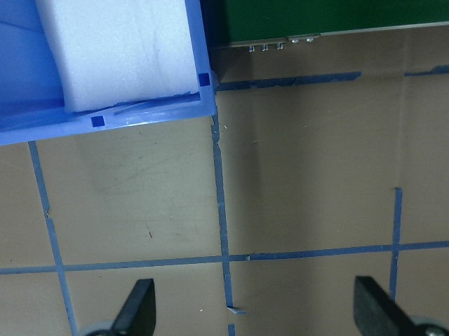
What is the projected distance from the fingertips to the blue bin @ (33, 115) along the approach direction?
The blue bin: 18.1 centimeters.

Compute the lateral displacement of the blue bin from the center of the fingertips.
It's 21.1 centimeters to the left.

Quick one: in the hand's frame, is the blue bin up or down from the tool line, and how far?
Just 9.3 centimeters up.

